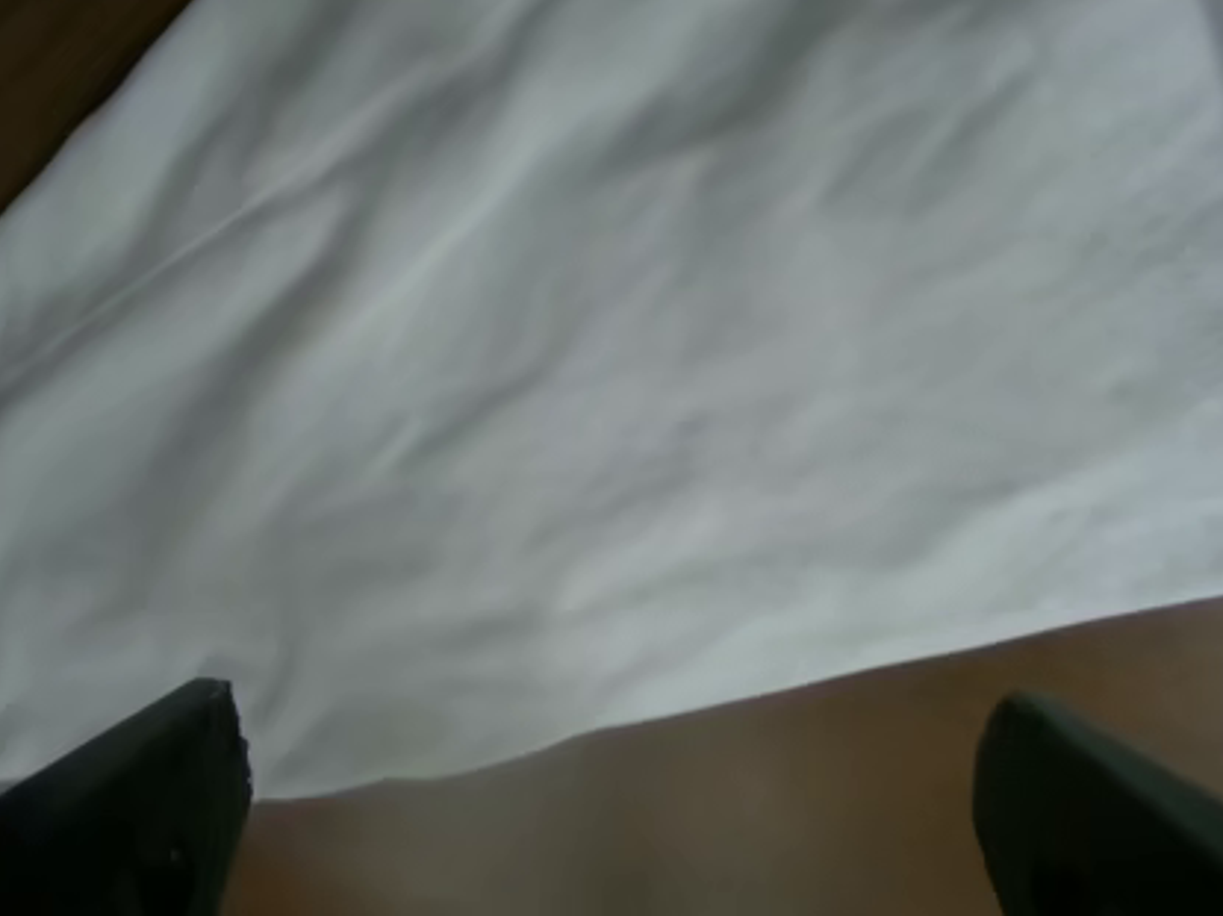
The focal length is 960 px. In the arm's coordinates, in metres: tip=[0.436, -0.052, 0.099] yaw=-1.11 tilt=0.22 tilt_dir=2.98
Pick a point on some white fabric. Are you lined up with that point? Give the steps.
White fabric: at (732, 278)
Spot straight below the gripper: (685, 254)
Offset right in the picture ≈ 0.009 m
Offset up in the picture ≈ -0.004 m
Picture right, in the arm's axes = (cos(yaw), sin(yaw)) = (cos(-1.11), sin(-1.11)) = (0.445, -0.896)
Picture up, in the arm's axes = (-sin(yaw), cos(yaw)) = (0.896, 0.445)
Move = offset right * picture right + offset up * picture up = 0.009 * (0.445, -0.896) + (-0.004) * (0.896, 0.445) = (0.000, -0.010) m
New position = tip + move = (0.436, -0.052) + (0.000, -0.010) = (0.436, -0.062) m
Length of the move = sqrt(0.000^2 + (-0.010)^2) = 0.010 m
Lined up (within 0.02 m)? 0.010 < 0.02, so yes
